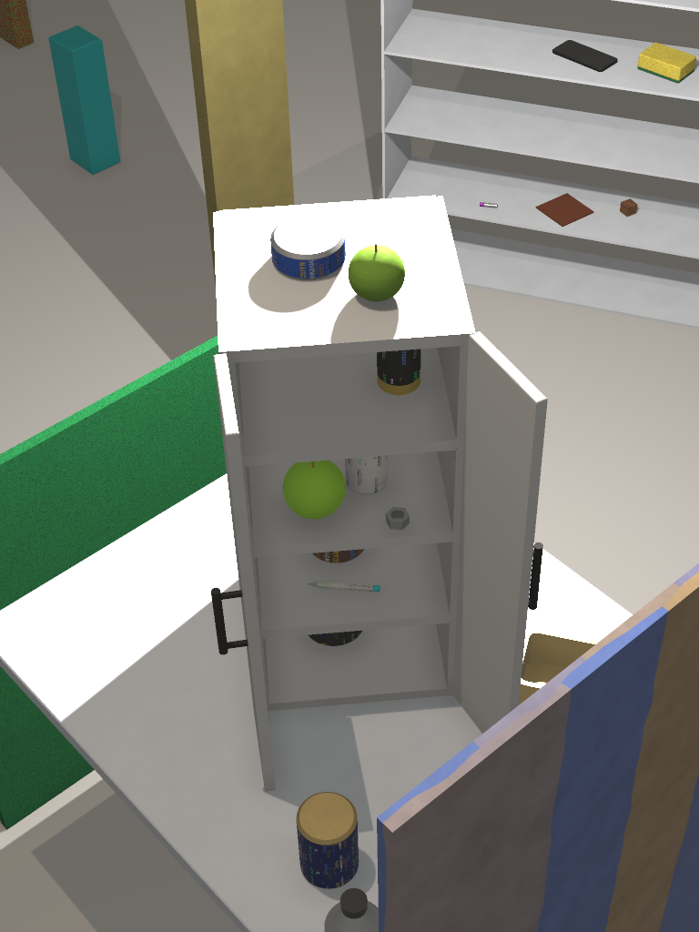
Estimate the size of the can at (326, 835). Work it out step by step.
True size ~ 12.5 cm
Endpoints: (325, 792), (329, 888)
Size in pixels = sqrt((329 - 325)**2 + (888 - 792)**2) = 96 px
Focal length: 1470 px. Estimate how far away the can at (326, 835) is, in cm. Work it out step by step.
Distance = focal length * true size / size in pixels = 1470 * 12.5 / 96 = 191.4 cm
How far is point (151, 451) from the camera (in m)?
2.403
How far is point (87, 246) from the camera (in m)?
3.984
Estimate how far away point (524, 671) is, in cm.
205.2
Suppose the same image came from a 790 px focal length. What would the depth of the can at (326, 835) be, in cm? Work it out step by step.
Distance = focal length * true size / size in pixels = 790 * 12.5 / 96 = 102.9 cm
